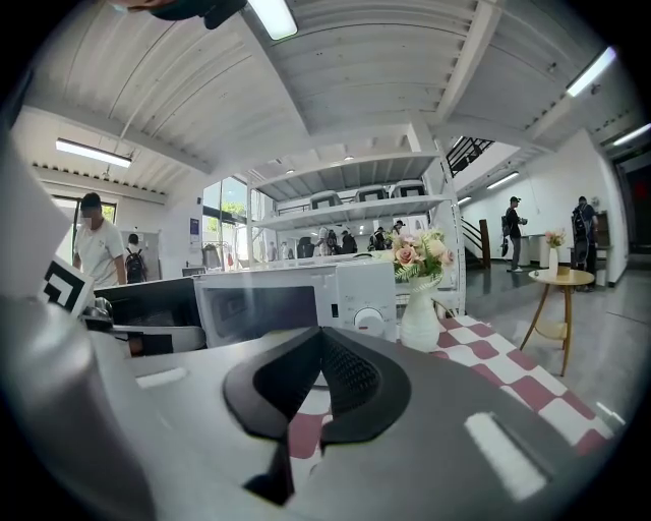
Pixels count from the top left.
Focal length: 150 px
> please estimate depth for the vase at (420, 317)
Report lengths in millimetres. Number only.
311
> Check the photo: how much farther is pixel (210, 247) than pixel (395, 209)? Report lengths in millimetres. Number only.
2457
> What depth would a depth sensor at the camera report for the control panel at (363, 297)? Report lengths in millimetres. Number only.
197
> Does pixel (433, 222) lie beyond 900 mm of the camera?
yes
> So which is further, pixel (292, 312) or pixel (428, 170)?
pixel (428, 170)
